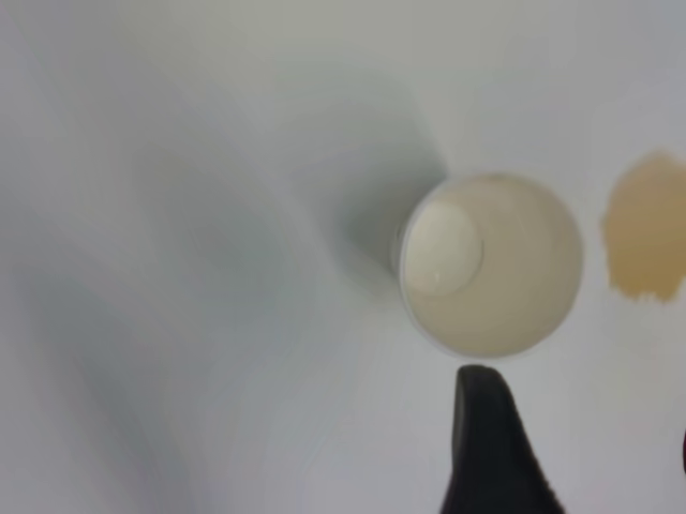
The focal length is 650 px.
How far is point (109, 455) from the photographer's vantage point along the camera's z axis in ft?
1.42

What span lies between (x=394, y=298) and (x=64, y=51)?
25.4cm

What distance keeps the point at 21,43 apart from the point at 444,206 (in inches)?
10.87

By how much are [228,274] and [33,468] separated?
0.581 ft

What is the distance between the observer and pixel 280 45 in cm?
40.9

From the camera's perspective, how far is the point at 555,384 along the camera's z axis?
459mm

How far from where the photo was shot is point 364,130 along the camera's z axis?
0.42 metres

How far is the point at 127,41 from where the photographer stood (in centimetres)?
39.9

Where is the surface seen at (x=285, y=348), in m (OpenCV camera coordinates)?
(-0.043, 0.056, 0.436)

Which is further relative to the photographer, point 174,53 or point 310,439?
point 310,439

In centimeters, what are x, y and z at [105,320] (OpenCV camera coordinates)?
(-15.6, 3.6, 42.2)

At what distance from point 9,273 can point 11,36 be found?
0.467ft

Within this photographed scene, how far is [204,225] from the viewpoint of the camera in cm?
42.0

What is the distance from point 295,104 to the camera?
416 millimetres

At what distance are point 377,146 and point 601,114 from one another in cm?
15.1

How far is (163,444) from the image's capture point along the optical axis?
17.12 inches

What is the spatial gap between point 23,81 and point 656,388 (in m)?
0.46

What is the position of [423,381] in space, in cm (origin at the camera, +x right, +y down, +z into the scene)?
(5.0, 8.0, 44.9)

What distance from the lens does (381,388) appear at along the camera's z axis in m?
0.45

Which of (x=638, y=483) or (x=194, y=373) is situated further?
(x=638, y=483)
